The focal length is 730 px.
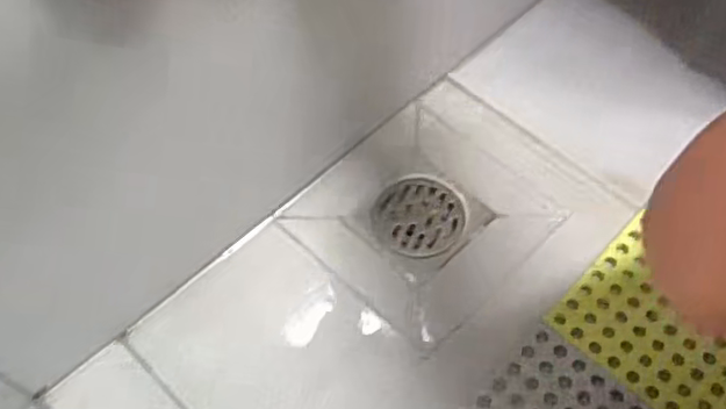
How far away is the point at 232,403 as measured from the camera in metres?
0.586

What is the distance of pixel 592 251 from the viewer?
64.5cm

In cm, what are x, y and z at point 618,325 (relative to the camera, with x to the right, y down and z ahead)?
(21.1, 10.0, 58.9)

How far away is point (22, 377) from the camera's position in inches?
22.49

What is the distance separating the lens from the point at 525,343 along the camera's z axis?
597 mm

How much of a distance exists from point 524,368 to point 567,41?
37.5 cm

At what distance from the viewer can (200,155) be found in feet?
2.195

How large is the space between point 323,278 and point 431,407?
0.491 feet

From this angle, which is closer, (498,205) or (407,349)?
(407,349)

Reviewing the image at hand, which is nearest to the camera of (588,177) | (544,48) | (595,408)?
(595,408)

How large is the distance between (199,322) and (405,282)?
17.7cm

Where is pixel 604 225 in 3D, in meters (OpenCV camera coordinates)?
(0.221, 0.020, 0.654)

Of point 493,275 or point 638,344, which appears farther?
point 493,275

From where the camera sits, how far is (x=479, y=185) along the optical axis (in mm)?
689

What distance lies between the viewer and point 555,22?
0.783 meters

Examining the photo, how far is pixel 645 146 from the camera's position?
2.287ft

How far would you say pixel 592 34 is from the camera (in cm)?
77.6

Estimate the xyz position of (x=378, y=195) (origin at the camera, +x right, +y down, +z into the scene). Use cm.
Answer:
(1.5, -0.8, 69.1)

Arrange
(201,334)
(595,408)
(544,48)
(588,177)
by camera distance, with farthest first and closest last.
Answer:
(544,48) → (588,177) → (201,334) → (595,408)

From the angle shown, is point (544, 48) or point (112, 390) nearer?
point (112, 390)

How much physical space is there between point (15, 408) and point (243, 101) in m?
0.313

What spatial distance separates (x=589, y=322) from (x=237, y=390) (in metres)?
0.291

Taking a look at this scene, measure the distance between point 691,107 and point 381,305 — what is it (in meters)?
0.379
